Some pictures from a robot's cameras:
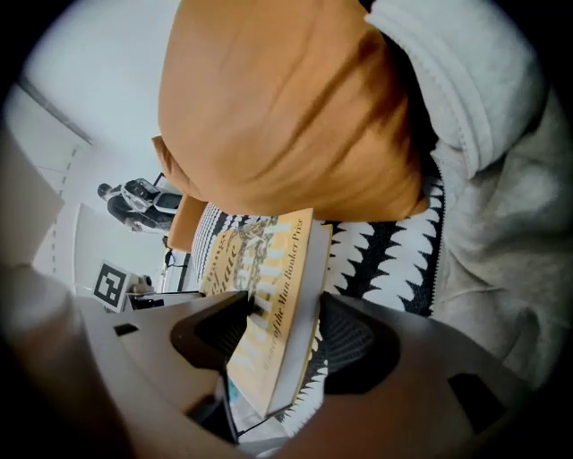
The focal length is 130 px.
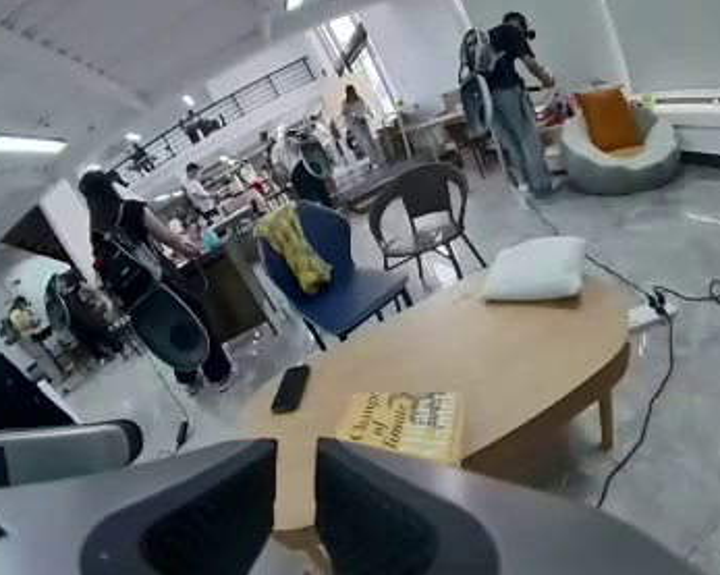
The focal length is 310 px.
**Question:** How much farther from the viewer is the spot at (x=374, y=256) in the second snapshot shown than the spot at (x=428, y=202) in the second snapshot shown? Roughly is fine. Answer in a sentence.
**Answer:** My estimate is 1109 mm.

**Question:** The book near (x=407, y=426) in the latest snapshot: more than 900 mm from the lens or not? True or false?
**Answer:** False

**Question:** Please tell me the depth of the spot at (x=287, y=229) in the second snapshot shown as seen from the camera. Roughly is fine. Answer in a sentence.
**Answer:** I'd estimate 1294 mm.

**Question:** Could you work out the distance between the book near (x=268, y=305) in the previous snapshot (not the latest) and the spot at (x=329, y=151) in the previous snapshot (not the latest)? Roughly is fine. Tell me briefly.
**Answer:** Just about 123 mm.

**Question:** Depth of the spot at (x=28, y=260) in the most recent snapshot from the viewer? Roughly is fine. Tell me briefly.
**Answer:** 3532 mm, roughly.

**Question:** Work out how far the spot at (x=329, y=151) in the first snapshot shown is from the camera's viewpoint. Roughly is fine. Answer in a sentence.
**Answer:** The camera is 94 mm from the spot at (x=329, y=151) in the first snapshot shown.

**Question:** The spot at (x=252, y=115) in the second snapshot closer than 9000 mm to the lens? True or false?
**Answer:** True

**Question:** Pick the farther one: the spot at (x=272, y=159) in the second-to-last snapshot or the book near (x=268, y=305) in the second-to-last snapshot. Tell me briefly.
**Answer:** Farther: the spot at (x=272, y=159) in the second-to-last snapshot

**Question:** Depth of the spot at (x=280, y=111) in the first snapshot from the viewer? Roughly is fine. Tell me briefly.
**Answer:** Maybe 83 mm.

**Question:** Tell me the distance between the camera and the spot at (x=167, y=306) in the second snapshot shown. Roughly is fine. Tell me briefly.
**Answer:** Around 1518 mm.

